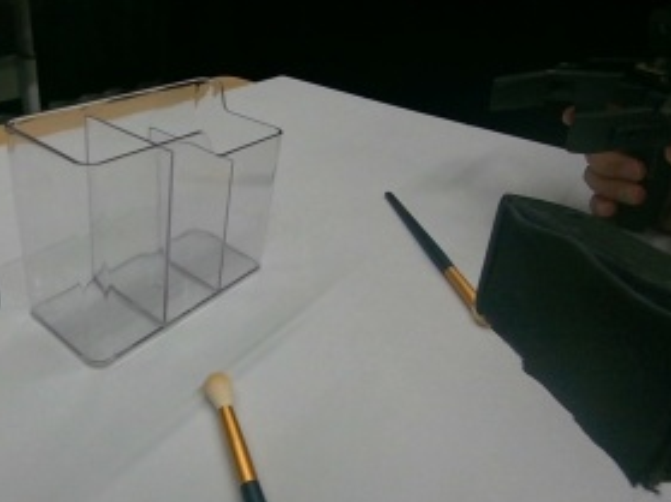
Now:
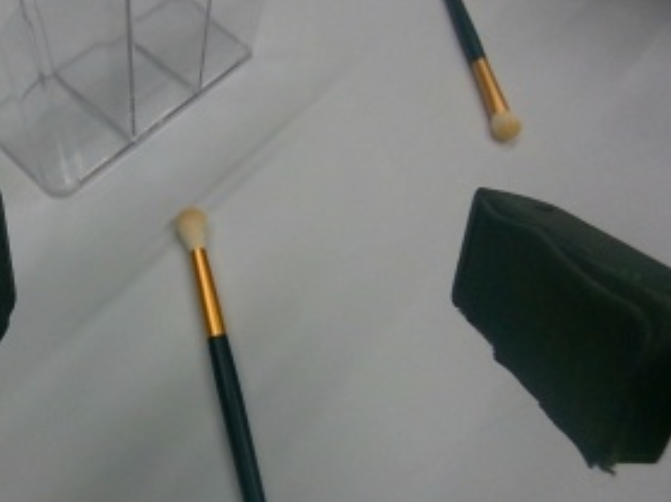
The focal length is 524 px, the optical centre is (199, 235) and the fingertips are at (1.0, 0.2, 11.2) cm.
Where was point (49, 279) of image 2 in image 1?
[88, 434]
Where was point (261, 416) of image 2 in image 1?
out of view
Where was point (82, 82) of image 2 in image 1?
[124, 283]
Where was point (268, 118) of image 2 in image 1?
[279, 312]
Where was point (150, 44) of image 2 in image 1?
[178, 258]
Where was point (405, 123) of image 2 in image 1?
[397, 313]
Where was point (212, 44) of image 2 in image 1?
[228, 259]
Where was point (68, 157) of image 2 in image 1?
[107, 336]
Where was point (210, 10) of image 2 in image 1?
[225, 237]
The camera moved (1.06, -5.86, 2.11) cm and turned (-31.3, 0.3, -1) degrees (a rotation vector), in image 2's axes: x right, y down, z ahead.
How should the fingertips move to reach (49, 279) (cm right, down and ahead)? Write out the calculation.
In image 1: (88, 434)
Lens distortion: small
Corrected for the turn = (88, 434) rotated by (31.3, -0.3, 1) degrees = (90, 136)
Parallax in y = 136 − 279 = -143 px
Pixels from centre = 136 − 235 = -99 px
Depth = (focal length × move down − pixels from centre × move ahead) / parallax = (524 × (-5.86) − (-99) × 2.11) / (-143) = (-3070.64 − (-208.89)) / (-143) = -2861.75 / (-143) = 20.0 cm
Right of the camera = (x − centre x) × depth / focal length = (49 − 199) × 20.0 / 524 = -5.7 cm
Down from the camera = (y − centre y) × depth / focal length = (279 − 235) × 20.0 / 524 = 1.7 cm
From the fingertips = (right, down, depth) − fingertips = (-5.7, 1.7, 20.0) − (1.0, 0.2, 11.2) = (-6.7, 1.5, 8.8) cm
If I closed now, would that point be between the fingertips? no
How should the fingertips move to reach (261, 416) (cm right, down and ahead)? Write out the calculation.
In image 1: out of view, so can't triangulate
Depth ≈ 18.2 cm
Right of the camera = (x − centre x) × depth / focal length = (261 − 199) × 18.2 / 524 = 2.2 cm
Down from the camera = (y − centre y) × depth / focal length = (416 − 235) × 18.2 / 524 = 6.3 cm
From the fingertips = (right, down, depth) − fingertips = (2.2, 6.3, 18.2) − (1.0, 0.2, 11.2) = (1.2, 6.1, 7.0) cm
If I closed now, would that point be between the fingertips? no
